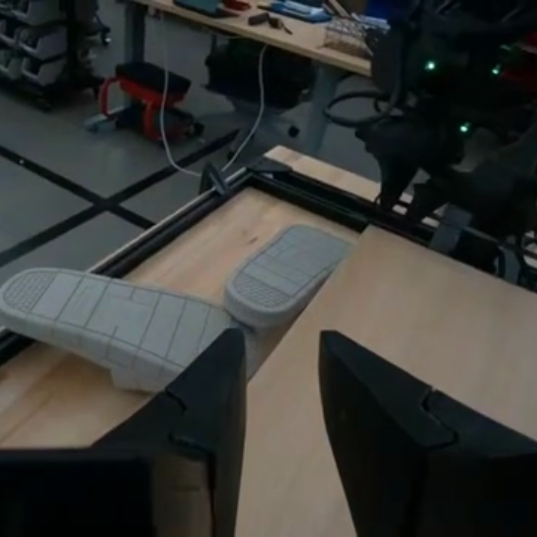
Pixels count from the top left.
the light grey slide at <273, 284> along-axis distance ahead of gripper: 37 cm
